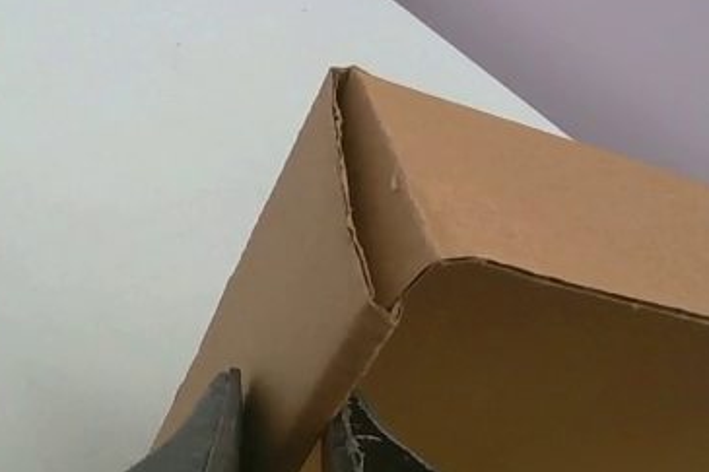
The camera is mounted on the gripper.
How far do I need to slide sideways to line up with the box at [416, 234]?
2.0 centimeters to the right.

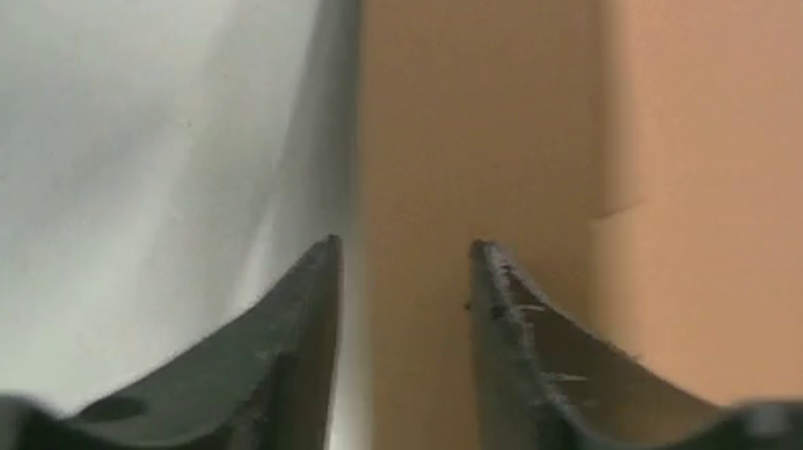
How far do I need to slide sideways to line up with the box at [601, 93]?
3.9 centimeters to the right.

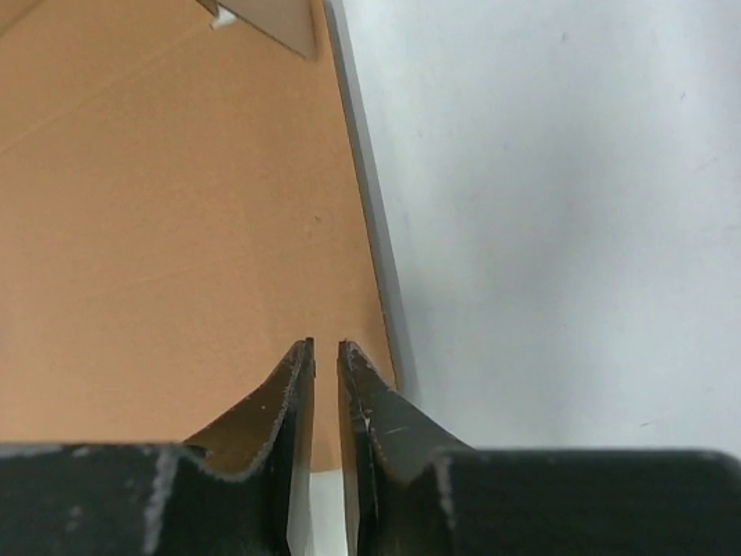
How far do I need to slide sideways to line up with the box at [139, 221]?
8.5 centimeters to the left.

